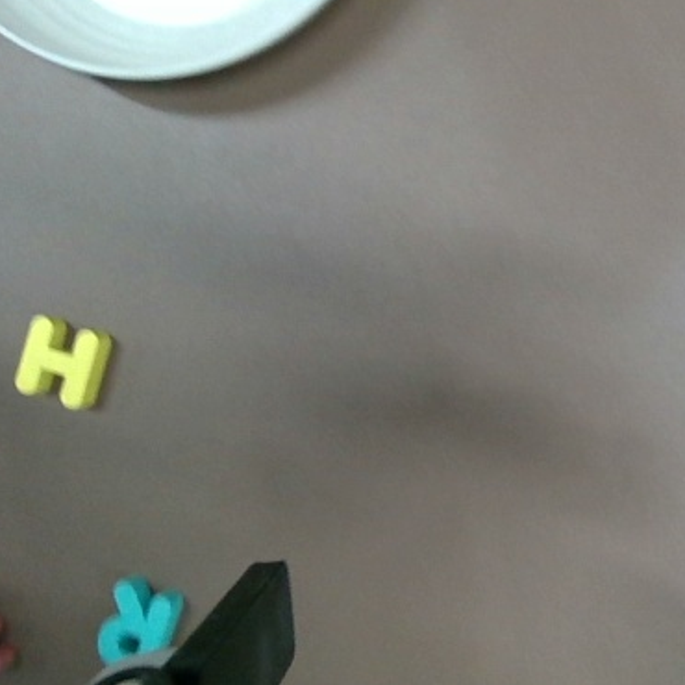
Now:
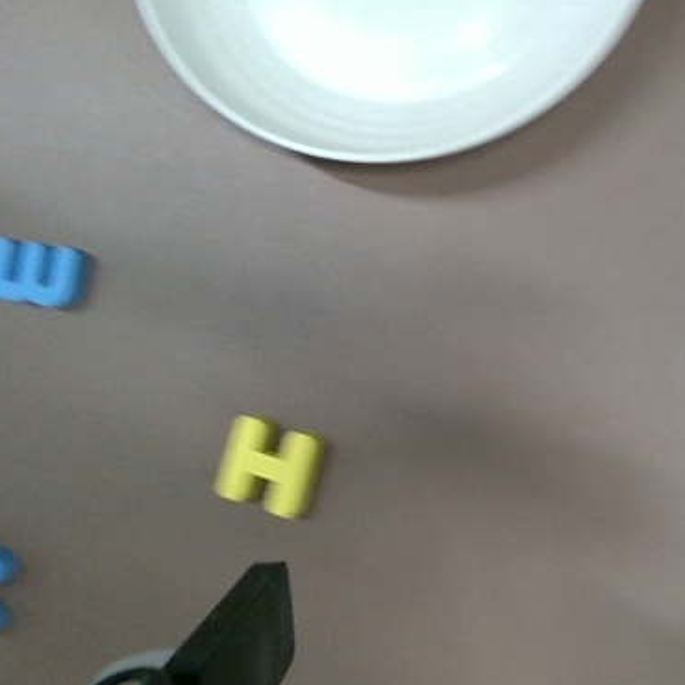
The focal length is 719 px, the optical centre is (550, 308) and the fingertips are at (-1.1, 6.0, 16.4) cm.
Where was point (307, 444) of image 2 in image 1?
[93, 340]
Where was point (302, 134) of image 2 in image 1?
[88, 54]
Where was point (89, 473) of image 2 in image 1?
out of view
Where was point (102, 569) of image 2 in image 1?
out of view
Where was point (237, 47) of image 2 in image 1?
out of view
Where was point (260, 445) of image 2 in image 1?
[56, 343]
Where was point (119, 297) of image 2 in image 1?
out of view
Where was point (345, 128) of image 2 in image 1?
[129, 50]
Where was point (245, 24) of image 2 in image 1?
out of view
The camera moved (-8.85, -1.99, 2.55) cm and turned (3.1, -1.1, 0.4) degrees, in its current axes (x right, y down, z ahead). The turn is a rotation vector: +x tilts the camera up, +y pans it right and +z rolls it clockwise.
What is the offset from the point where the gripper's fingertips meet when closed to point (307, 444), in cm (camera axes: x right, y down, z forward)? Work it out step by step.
In image 1: (93, 340)
Lens distortion: small
With the camera's turn undone = (93, 340) rotated by (-3.1, 1.1, -0.4) degrees = (111, 382)
Shift in x = 111 − 307 = -196 px
Pixels from centre = 111 − 550 = -439 px
Depth = (focal length × move right − pixels from centre × move ahead) ÷ shift = (719 × (-8.85) − (-439) × 2.55) ÷ (-196) = (-6363.15 − (-1119.45)) ÷ (-196) = -5243.7 ÷ (-196) = 26.8 cm
Right of the camera = (x − centre x) × depth ÷ focal length = (307 − 550) × 26.8 ÷ 719 = -9.1 cm
Down from the camera = (y − centre y) × depth ÷ focal length = (444 − 308) × 26.8 ÷ 719 = 5.1 cm
From the fingertips = (right, down, depth) − fingertips = (-9.1, 5.1, 26.8) − (-1.1, 6.0, 16.4) = (-8.0, -0.9, 10.4) cm
Is that point where the fingertips would close? no
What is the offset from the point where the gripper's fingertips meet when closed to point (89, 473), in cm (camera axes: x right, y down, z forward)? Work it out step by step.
In image 1: out of view, so can't triangulate
Depth ≈ 27.9 cm
Right of the camera ≈ -18.1 cm
Down from the camera ≈ 6.5 cm
From the fingertips = (right, down, depth) − fingertips = (-18.1, 6.5, 27.9) − (-1.1, 6.0, 16.4) = (-17.0, 0.5, 11.5) cm
Is that point where the fingertips would close? no
